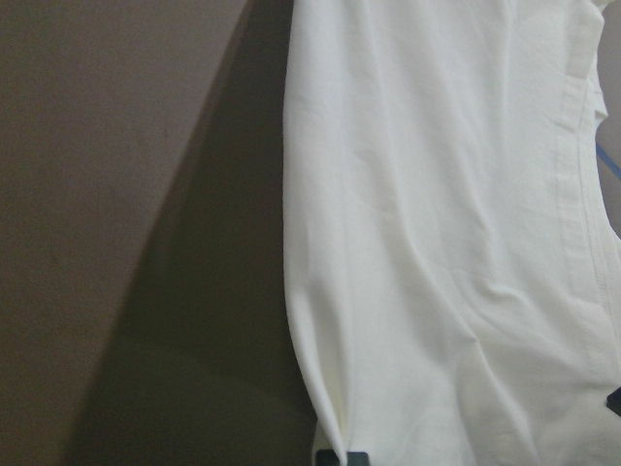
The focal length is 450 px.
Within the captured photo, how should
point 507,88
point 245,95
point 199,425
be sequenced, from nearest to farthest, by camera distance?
1. point 199,425
2. point 245,95
3. point 507,88

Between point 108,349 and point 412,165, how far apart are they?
0.689ft

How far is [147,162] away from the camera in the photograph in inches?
9.39

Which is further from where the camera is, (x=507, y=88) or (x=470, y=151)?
(x=507, y=88)

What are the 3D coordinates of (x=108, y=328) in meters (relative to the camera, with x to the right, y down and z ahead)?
(-0.101, 0.047, 0.226)

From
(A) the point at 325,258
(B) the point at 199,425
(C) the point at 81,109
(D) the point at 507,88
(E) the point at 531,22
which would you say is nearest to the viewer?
(A) the point at 325,258

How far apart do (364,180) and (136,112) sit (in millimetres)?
130

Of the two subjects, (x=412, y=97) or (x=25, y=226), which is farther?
(x=412, y=97)

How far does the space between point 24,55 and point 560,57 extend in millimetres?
421

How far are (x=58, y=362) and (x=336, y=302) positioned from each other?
137 mm

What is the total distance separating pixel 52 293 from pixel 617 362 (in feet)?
1.16

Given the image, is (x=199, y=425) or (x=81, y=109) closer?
(x=81, y=109)

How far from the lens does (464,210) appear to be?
1.011ft

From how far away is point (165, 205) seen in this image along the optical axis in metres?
0.24

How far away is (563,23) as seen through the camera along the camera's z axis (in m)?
0.42

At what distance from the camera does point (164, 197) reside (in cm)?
24.2

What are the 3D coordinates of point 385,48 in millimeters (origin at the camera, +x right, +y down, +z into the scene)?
(50, -127, 305)

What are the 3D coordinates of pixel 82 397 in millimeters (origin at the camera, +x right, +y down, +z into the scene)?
(-111, 79, 219)

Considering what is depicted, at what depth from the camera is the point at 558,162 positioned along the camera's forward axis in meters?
0.38

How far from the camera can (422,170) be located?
0.989 feet

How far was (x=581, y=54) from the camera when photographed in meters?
0.42

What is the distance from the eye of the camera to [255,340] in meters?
0.26

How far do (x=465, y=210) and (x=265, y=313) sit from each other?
0.501ft
